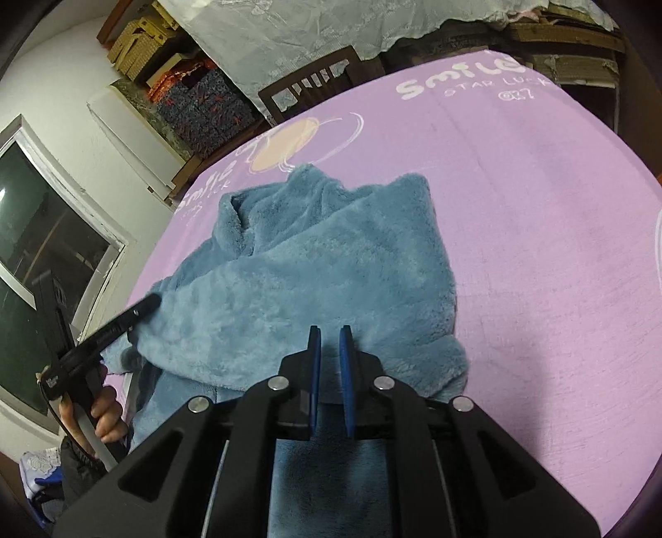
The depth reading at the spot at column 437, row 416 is 6 cm.
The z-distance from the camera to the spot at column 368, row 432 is 6 cm.
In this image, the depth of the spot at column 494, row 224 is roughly 15 cm.
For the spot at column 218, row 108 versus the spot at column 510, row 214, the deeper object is the spot at column 218, row 108.
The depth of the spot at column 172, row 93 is 95 cm.
